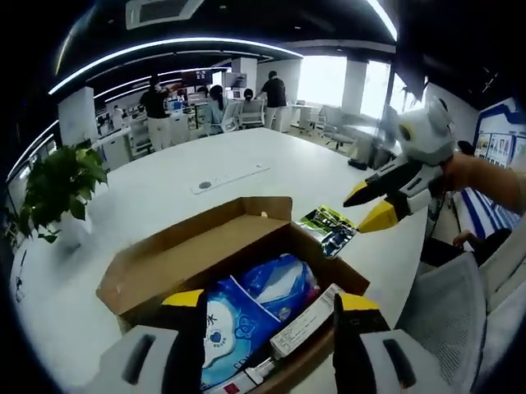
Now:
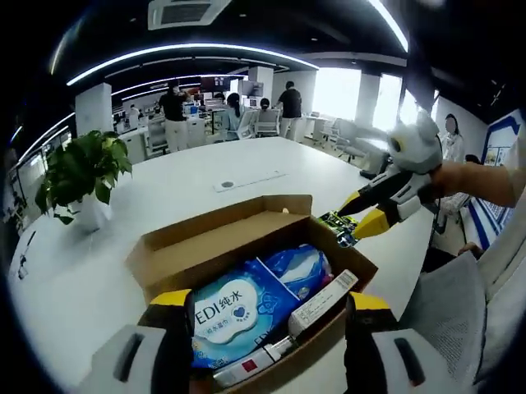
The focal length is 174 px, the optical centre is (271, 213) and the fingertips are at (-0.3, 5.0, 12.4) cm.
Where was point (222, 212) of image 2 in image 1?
[196, 220]
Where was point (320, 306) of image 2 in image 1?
[301, 331]
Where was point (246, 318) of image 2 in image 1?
[222, 344]
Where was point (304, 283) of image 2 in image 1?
[285, 303]
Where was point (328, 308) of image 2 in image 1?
[311, 332]
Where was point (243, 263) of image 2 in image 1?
[216, 283]
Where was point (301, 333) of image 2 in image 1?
[281, 359]
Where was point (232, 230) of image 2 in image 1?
[206, 241]
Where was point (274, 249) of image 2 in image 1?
[252, 263]
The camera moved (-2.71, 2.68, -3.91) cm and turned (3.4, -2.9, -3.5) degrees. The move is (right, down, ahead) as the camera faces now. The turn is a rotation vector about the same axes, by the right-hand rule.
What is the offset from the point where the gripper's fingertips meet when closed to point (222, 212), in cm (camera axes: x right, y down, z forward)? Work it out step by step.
Same point in image 1: (196, 220)
Lens distortion: too large to triangulate
Depth ≈ 36.7 cm
Right of the camera ≈ -10.6 cm
Down from the camera ≈ -0.4 cm
Offset = (right, down, depth) − fingertips = (-10.6, -0.4, 36.7) − (-0.3, 5.0, 12.4) = (-10.3, -5.4, 24.3) cm
Between the fingers? no
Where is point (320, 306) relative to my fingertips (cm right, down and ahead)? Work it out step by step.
Same point in image 1: (301, 331)
Lens distortion: too large to triangulate
Depth ≈ 19.1 cm
Right of the camera ≈ 6.2 cm
Down from the camera ≈ 11.7 cm
Offset = (right, down, depth) − fingertips = (6.2, 11.7, 19.1) − (-0.3, 5.0, 12.4) = (6.5, 6.7, 6.7) cm
Between the fingers? no
